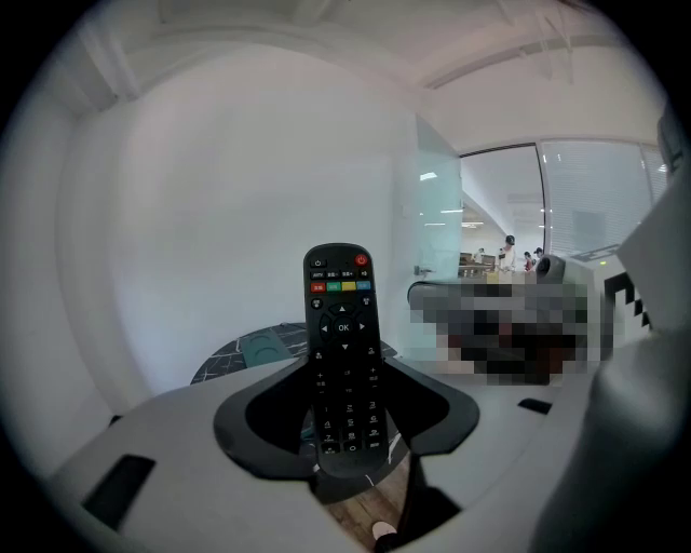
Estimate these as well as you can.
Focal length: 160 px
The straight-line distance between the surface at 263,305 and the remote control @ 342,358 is 78.4 cm.
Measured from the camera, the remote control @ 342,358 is 9.1 cm away.
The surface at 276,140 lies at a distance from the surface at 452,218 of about 150.9 cm.
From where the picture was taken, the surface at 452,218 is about 131.4 cm away.
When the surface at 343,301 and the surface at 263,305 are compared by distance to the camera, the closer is the surface at 343,301.
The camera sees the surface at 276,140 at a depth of 62.1 cm.
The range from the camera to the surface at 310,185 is 75.3 cm.
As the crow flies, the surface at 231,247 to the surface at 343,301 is 75.9 cm.
